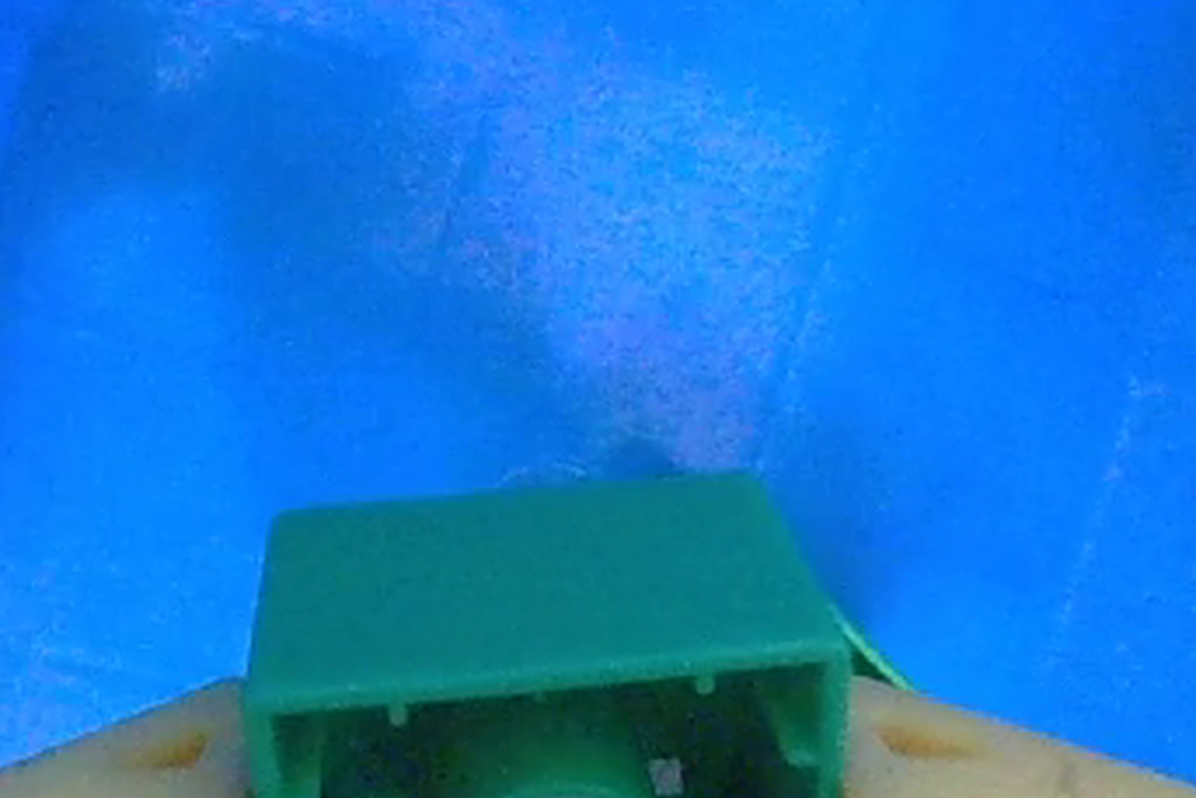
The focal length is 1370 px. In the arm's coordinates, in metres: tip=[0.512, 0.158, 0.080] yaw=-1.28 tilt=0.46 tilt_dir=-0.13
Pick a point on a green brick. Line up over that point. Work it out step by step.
Green brick: pixel (549, 733)
Where the gripper would land: (550, 746)
Gap right in the picture ≈ -0.003 m
Gap up in the picture ≈ 0.008 m
Picture right, in the arm's axes = (cos(yaw), sin(yaw)) = (cos(-1.28), sin(-1.28)) = (0.287, -0.958)
Picture up, in the arm's axes = (-sin(yaw), cos(yaw)) = (0.958, 0.287)
Move = gap right × picture right + gap up × picture up = -0.003 × (0.287, -0.958) + 0.008 × (0.958, 0.287) = (0.007, 0.005) m
Target = tip + move = (0.512, 0.158) + (0.007, 0.005) = (0.519, 0.163) m
Distance to move = √(0.007² + 0.005²) = 0.009 m
Lined up before moving (within 0.02 m)? 0.009 < 0.02, so yes
